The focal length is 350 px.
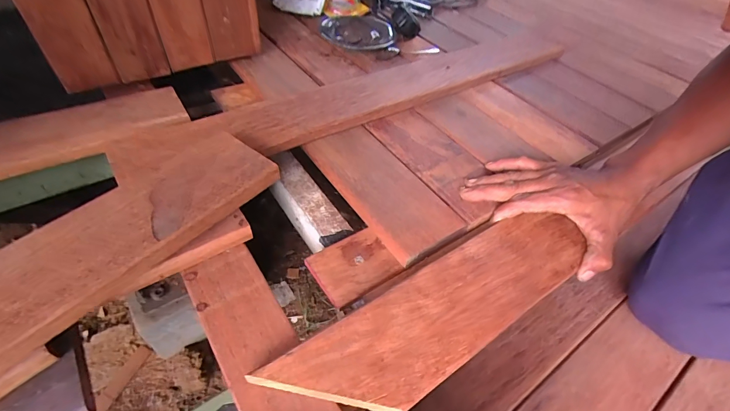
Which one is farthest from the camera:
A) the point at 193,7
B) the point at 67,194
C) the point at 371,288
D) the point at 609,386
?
the point at 193,7

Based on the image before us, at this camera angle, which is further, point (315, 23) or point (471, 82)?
point (315, 23)

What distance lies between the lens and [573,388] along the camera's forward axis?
0.40 metres

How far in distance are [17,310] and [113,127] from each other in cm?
26.5

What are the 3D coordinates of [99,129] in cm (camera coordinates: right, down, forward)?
(-32.7, -9.4, 43.6)

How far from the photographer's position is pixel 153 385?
0.92 m

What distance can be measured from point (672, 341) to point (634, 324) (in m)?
0.06

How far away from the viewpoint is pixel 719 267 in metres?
0.37

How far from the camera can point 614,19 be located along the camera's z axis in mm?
929

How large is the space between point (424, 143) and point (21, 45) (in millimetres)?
542

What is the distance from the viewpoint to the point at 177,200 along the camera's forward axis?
32.1cm

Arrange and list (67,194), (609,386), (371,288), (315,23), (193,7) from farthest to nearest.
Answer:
(315,23)
(193,7)
(67,194)
(609,386)
(371,288)

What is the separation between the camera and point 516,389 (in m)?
0.40

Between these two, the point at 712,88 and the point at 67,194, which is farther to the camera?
the point at 67,194

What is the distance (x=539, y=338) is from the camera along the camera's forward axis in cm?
43.3

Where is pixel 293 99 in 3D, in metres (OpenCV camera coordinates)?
(-0.096, -0.143, 0.478)

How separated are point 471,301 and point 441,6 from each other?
0.70 meters

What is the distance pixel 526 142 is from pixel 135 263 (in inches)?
18.66

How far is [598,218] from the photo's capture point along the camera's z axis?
36.8cm

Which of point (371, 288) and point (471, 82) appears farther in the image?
point (471, 82)

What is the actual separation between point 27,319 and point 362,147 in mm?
350

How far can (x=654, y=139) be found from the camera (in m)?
0.38

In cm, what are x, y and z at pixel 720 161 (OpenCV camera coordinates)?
(39.1, -4.8, 39.1)
